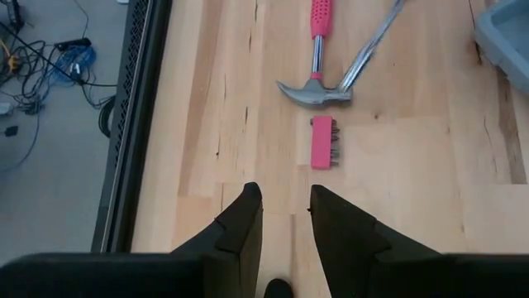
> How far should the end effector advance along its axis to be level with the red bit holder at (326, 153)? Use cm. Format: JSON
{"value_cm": 13.2}
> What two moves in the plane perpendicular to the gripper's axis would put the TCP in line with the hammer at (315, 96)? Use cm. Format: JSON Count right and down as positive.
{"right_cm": 3.5, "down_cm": -1.8}
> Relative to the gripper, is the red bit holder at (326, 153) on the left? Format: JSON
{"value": false}
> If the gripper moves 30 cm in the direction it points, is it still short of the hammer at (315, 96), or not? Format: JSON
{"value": false}
